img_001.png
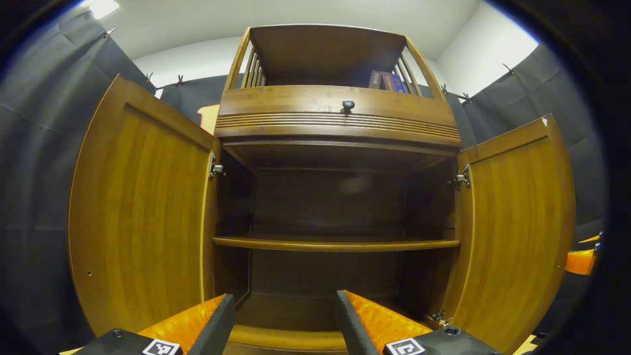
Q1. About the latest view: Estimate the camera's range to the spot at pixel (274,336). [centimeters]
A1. 38.2

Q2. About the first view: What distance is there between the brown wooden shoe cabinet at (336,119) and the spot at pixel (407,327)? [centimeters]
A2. 42.1

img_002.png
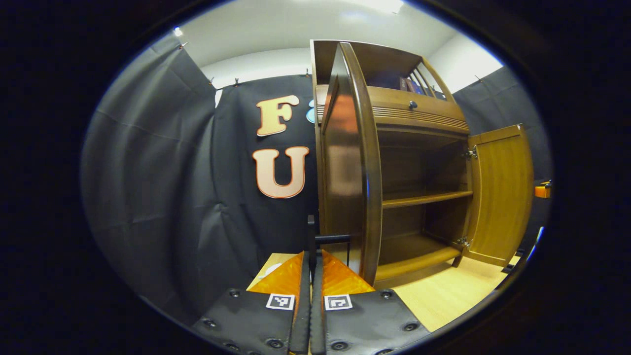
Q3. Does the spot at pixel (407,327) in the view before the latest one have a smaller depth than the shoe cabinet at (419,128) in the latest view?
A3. Yes.

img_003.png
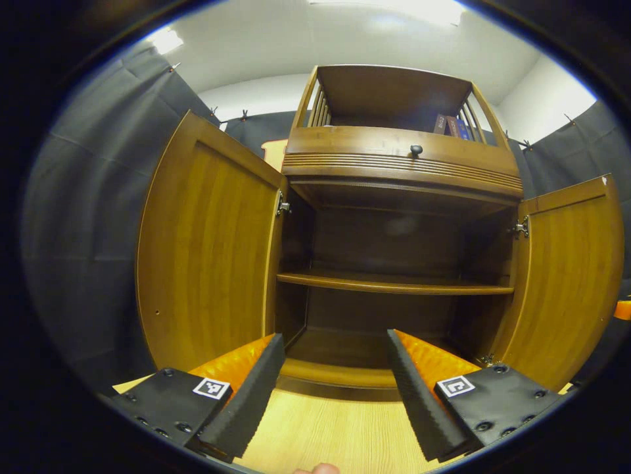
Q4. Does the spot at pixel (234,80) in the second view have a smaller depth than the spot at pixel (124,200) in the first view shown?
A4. No.

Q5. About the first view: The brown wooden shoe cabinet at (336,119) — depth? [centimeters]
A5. 43.4

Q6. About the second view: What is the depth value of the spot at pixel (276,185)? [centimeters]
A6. 87.8

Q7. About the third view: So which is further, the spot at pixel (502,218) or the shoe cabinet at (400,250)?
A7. shoe cabinet at (400,250)

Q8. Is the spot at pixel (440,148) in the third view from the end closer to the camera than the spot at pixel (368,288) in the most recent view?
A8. No.

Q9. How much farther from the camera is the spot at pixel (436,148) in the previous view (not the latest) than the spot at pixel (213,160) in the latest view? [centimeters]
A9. 35.3

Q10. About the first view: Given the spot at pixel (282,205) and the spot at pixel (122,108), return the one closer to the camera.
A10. spot at pixel (122,108)

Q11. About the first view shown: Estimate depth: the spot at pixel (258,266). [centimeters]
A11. 70.9

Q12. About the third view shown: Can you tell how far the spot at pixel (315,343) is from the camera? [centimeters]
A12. 65.4

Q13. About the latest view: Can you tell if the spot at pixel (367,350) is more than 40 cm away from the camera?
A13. Yes.

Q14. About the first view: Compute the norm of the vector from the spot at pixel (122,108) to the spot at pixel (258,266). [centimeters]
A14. 73.0

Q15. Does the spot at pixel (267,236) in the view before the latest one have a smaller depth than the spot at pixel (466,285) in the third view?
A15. No.

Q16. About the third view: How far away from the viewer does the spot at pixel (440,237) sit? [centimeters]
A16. 68.8

